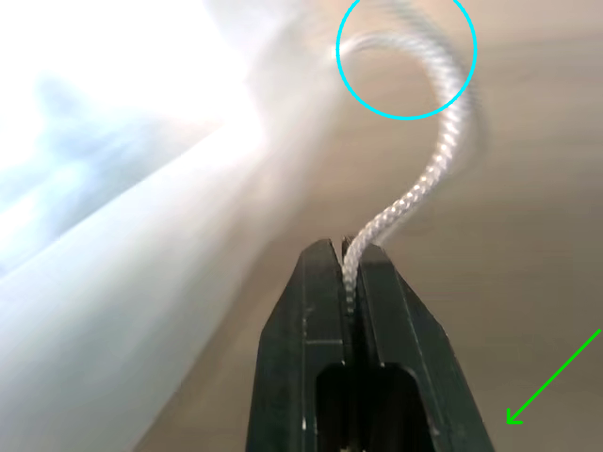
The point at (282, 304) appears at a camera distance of 7cm.
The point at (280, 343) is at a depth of 6cm.
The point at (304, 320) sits 6cm from the camera.
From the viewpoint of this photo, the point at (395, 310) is 7cm away.
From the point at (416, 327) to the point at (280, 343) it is 2cm.
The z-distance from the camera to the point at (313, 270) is 7cm.
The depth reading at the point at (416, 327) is 6cm.
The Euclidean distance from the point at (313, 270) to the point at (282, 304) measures 1cm.
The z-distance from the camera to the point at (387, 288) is 7cm.
